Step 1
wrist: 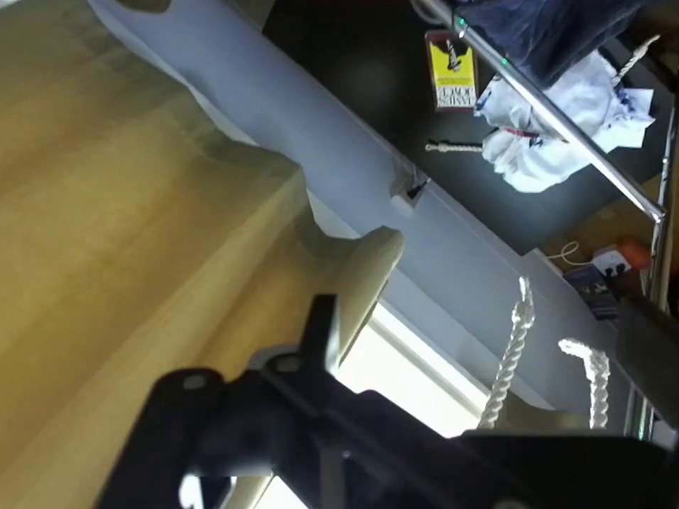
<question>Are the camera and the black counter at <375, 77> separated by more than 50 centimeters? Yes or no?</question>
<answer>Yes</answer>
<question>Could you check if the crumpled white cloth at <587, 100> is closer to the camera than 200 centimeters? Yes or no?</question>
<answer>Yes</answer>
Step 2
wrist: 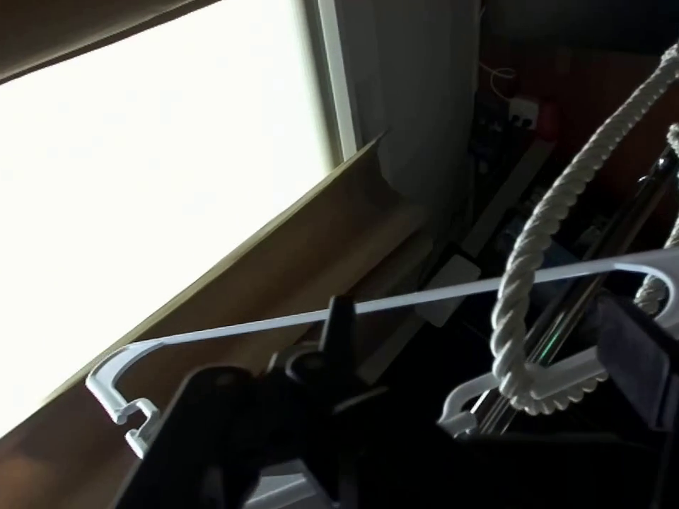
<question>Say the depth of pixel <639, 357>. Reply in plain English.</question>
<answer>It's roughly 13.1 centimeters from the lens.</answer>
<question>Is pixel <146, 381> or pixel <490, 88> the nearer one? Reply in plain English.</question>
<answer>Pixel <146, 381> is nearer the lens.</answer>
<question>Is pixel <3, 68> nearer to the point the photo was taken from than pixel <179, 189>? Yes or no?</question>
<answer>Yes</answer>
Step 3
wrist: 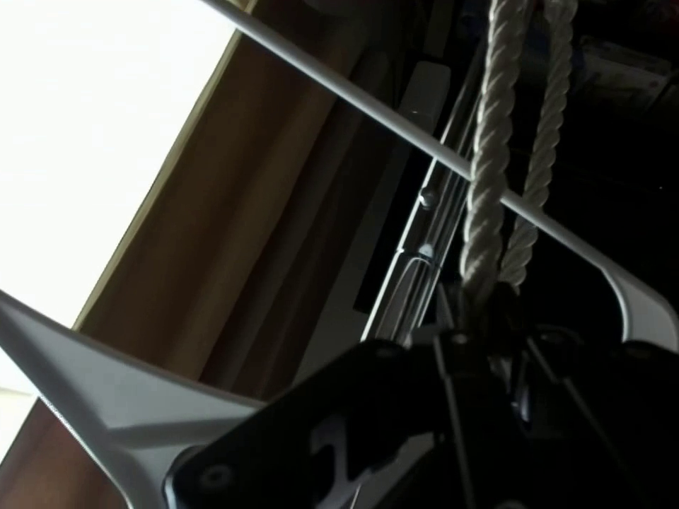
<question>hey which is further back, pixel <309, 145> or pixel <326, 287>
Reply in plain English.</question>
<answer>Pixel <326, 287> lies farther out.</answer>
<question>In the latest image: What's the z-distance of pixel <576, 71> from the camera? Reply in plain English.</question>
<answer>About 144.2 centimeters from the camera.</answer>
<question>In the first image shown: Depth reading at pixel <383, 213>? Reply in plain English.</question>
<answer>151.0 centimeters or so.</answer>
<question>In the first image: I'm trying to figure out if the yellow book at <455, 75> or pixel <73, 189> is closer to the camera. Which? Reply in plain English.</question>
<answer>pixel <73, 189></answer>
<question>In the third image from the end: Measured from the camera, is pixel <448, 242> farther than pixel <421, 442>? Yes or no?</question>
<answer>Yes</answer>
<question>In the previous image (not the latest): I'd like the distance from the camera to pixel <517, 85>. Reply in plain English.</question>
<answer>It's 165.8 centimeters away.</answer>
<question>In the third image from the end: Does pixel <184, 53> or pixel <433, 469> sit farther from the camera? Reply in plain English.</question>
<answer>Probably pixel <184, 53>.</answer>
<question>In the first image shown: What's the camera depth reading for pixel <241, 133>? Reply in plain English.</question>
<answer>Estimated at 137.3 centimeters.</answer>
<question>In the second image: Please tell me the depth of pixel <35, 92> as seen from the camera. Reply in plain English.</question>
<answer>About 72.2 centimeters from the camera.</answer>
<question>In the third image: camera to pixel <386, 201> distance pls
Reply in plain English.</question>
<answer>The camera is 149.0 centimeters from pixel <386, 201>.</answer>
